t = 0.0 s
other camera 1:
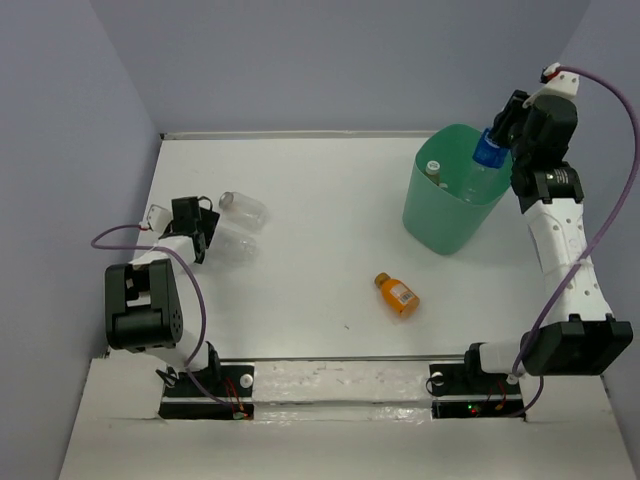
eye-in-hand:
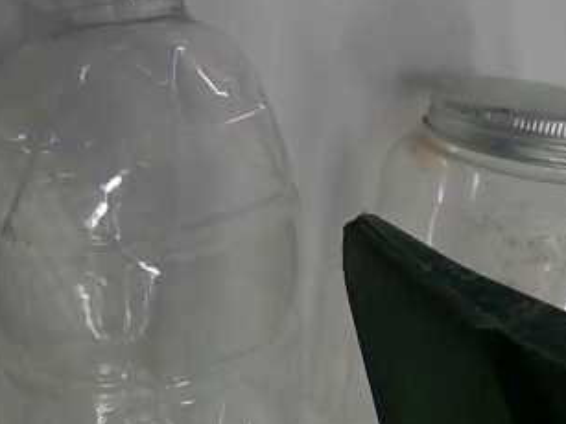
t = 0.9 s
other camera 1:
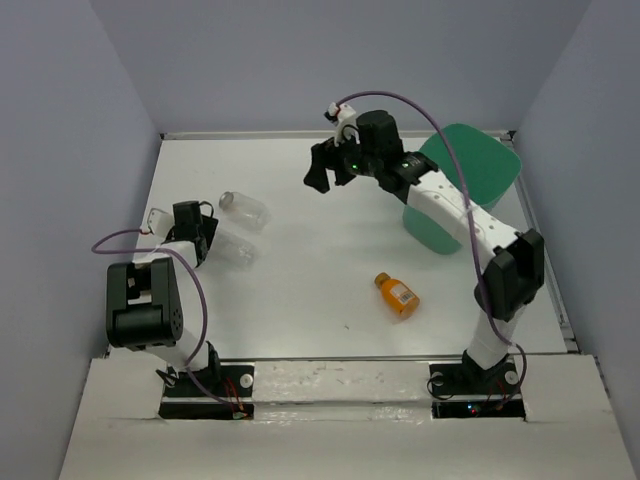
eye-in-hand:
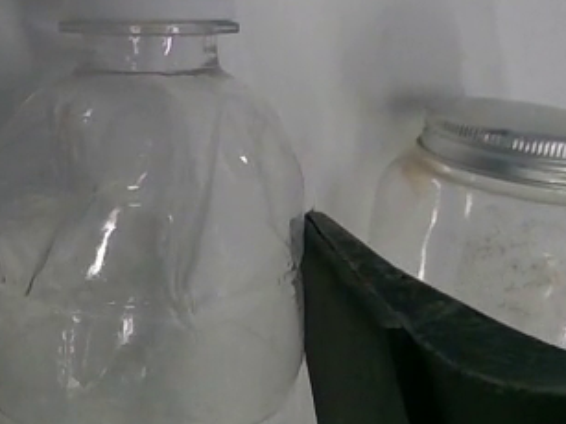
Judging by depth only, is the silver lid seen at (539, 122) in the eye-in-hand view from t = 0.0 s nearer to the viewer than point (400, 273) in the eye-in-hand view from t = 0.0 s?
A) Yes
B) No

B

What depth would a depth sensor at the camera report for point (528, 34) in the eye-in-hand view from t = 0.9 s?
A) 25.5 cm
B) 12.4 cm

A

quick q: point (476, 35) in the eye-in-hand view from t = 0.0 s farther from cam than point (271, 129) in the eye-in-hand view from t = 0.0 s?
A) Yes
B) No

A

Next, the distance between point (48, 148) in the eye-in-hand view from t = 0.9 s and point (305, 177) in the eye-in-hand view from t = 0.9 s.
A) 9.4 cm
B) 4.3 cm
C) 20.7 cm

A

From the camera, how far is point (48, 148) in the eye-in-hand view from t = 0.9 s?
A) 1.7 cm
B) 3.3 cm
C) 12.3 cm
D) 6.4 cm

C

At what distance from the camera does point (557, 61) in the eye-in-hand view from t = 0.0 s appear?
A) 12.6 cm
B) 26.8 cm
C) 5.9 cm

B

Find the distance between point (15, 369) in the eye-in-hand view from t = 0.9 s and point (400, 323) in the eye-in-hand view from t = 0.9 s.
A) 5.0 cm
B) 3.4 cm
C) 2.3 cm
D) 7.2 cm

D

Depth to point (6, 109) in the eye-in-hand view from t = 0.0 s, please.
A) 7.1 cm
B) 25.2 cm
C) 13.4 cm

C

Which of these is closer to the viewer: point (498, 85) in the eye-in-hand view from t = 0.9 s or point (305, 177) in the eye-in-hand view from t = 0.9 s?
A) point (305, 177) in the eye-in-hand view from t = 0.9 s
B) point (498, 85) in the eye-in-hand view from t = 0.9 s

A

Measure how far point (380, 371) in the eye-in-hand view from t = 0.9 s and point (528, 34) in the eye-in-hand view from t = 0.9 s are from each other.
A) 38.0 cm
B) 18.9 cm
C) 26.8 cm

B

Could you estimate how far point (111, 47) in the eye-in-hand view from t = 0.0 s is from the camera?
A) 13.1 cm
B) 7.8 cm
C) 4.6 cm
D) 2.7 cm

A

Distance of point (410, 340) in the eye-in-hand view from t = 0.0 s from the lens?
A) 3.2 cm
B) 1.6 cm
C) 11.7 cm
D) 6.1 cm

C

